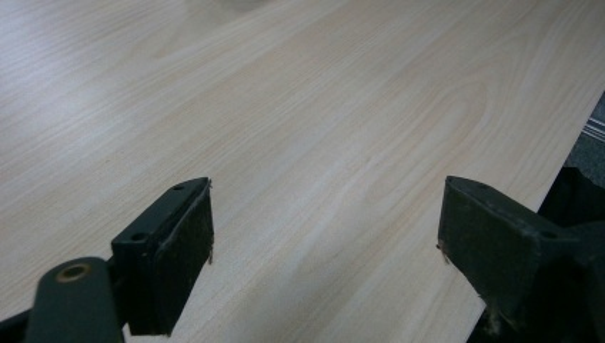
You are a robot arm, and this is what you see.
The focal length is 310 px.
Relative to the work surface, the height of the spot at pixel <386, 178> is zero centimetres.
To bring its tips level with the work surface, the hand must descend four centimetres.
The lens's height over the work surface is fourteen centimetres.
